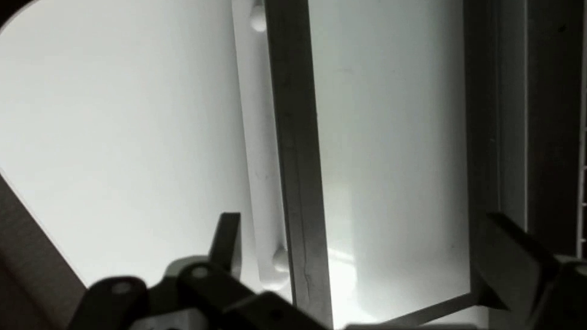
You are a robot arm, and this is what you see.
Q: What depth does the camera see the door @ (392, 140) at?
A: The door @ (392, 140) sits about 13.9 inches away.
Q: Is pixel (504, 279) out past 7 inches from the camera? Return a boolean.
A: false
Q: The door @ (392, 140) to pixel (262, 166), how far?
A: About 4.2 inches, straight-line.
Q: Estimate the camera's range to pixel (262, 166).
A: Somewhere near 12.8 inches.
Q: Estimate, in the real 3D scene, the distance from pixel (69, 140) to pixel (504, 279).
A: Around 10.5 inches, point to point.
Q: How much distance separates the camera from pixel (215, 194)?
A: 12.6 inches.
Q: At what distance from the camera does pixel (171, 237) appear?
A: Approximately 12.4 inches.
